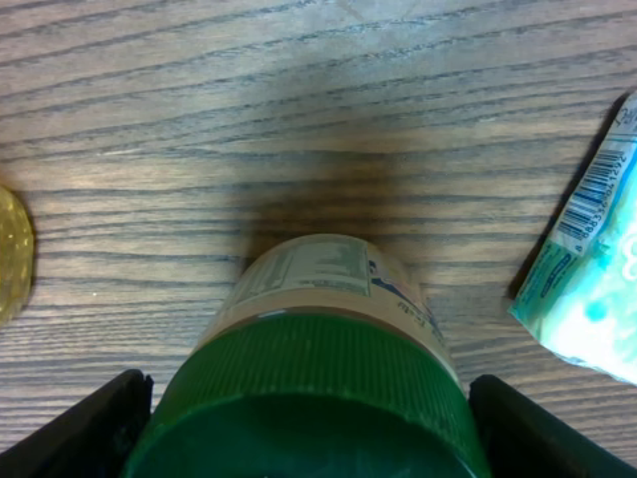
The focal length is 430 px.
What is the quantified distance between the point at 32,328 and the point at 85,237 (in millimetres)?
44

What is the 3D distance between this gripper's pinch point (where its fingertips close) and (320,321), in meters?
0.026

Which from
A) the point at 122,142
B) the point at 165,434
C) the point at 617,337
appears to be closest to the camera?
the point at 165,434

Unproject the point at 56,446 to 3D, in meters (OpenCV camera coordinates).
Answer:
(-0.039, 0.031, 0.063)

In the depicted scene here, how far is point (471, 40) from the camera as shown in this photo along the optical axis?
12.3 cm

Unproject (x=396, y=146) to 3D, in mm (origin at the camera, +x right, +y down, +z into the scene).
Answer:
(24, -28, 132)

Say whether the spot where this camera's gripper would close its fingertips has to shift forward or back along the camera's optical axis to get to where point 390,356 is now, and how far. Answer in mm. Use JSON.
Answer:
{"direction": "back", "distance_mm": 22}

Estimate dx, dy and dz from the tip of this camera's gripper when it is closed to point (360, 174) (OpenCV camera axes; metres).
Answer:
(0.013, -0.055, 0.040)

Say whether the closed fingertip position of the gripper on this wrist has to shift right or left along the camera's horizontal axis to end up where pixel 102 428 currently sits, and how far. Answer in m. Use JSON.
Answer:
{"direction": "left", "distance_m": 0.038}

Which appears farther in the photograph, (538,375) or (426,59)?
(538,375)

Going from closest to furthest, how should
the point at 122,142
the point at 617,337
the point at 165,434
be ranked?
the point at 165,434, the point at 617,337, the point at 122,142

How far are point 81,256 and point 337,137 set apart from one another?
3.81 inches

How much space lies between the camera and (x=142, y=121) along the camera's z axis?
5.30 inches

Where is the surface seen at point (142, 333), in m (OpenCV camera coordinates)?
(-0.063, 0.034, 0.155)

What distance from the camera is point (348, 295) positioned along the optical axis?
90 millimetres

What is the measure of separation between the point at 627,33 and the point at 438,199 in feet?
0.227

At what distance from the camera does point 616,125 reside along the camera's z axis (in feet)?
0.393

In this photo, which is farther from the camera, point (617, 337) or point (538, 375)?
point (538, 375)

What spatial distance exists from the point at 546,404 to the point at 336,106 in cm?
12.7

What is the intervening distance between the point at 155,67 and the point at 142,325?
0.088m

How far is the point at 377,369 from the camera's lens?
0.068 meters

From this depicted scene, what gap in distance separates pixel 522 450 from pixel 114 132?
137 millimetres

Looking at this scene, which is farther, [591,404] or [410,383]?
[591,404]

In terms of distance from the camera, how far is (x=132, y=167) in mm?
139

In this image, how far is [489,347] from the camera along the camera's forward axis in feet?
0.486

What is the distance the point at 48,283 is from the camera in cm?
15.2

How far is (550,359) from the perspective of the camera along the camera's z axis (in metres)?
0.148
